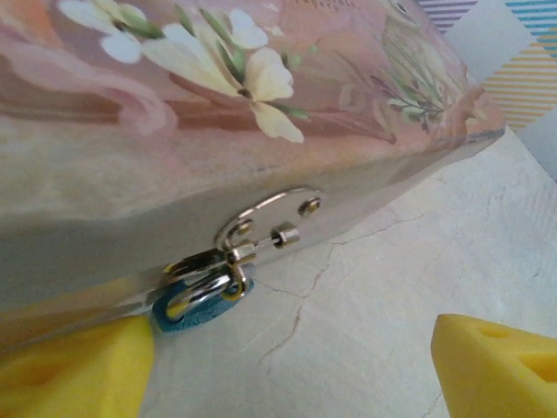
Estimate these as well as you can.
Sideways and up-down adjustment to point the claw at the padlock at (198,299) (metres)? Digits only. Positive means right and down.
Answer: [-0.022, -0.014]
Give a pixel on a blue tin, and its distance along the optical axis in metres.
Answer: Blue tin not found
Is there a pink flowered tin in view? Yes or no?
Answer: Yes
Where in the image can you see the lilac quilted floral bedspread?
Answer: Lilac quilted floral bedspread not visible
